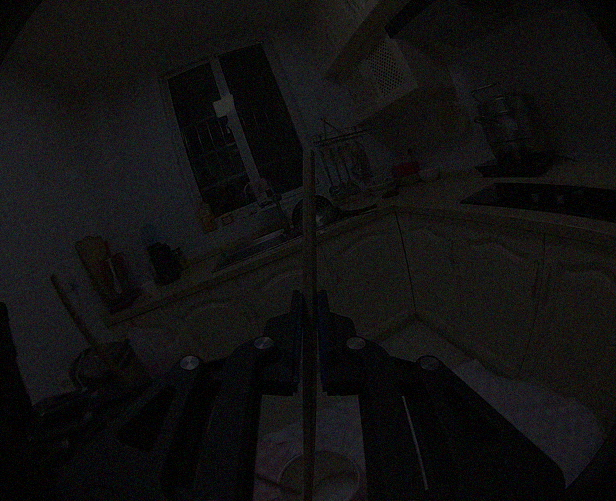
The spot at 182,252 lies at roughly 1.47 meters from the camera.
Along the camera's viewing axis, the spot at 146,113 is 1.25 meters out.
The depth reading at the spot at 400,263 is 1.23 meters.
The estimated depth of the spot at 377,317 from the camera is 1.27 meters.
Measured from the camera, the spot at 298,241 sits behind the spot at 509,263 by 0.54 meters.
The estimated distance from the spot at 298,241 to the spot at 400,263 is 0.58 meters.
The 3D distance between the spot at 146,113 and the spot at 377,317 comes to 2.08 meters.
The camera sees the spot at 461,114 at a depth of 0.99 meters.
